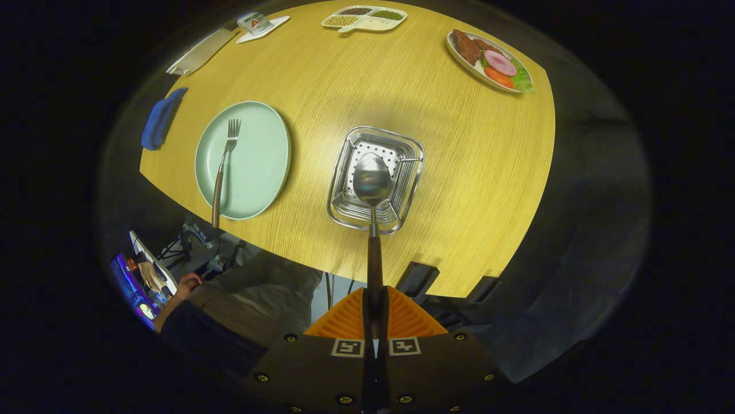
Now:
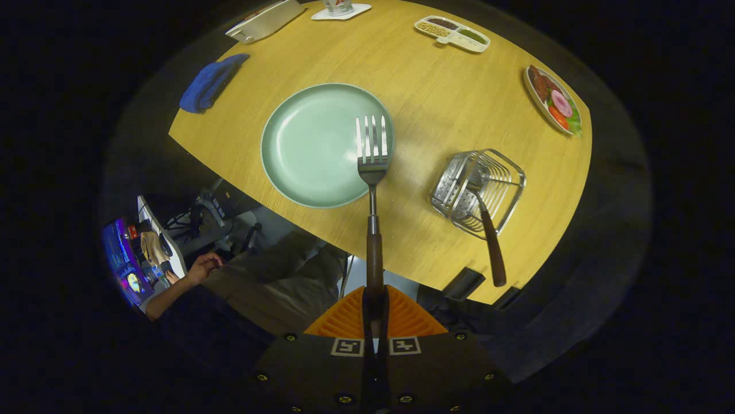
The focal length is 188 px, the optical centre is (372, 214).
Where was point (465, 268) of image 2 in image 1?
[411, 262]
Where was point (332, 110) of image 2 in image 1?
[244, 127]
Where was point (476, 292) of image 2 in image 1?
[435, 286]
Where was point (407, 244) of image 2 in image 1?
[336, 244]
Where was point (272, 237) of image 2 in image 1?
[254, 252]
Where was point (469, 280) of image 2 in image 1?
[422, 274]
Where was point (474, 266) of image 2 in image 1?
[423, 259]
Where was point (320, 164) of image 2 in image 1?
[242, 179]
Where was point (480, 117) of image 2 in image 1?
[390, 94]
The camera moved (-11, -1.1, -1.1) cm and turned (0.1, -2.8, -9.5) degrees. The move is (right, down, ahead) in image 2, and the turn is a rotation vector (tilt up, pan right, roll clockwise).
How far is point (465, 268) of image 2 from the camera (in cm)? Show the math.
Same point in image 1: (411, 262)
Lens distortion: too large to triangulate
Estimated depth ≈ 30.6 cm
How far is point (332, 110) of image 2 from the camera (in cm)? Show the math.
Same point in image 1: (244, 127)
Lens distortion: too large to triangulate
Estimated depth ≈ 25.1 cm
